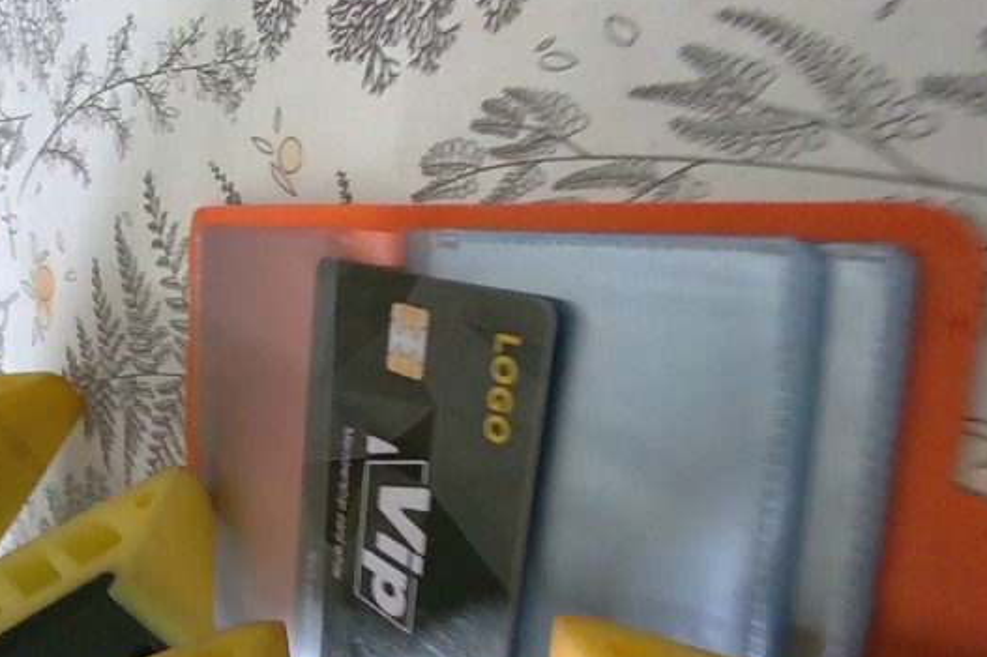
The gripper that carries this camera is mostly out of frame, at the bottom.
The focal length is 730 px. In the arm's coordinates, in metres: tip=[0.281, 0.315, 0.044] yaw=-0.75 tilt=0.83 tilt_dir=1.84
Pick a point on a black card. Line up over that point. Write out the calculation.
Black card: at (435, 470)
Going straight down, the gripper lands at: (509, 611)
Error right in the image ~ -0.013 m
Error up in the image ~ 0.020 m
Image right, in the arm's axes = (cos(yaw), sin(yaw)) = (cos(-0.75), sin(-0.75)) = (0.732, -0.682)
Image up, in the arm's axes = (-sin(yaw), cos(yaw)) = (0.682, 0.732)
Move = error right * image right + error up * image up = -0.013 * (0.732, -0.682) + 0.020 * (0.682, 0.732) = (0.004, 0.024) m
Goal = tip + move = (0.281, 0.315) + (0.004, 0.024) = (0.285, 0.339) m
Length of the move = sqrt(0.004**2 + 0.024**2) = 0.024 m
Lined up already (within 0.02 m)? 0.024 >= 0.02, so no
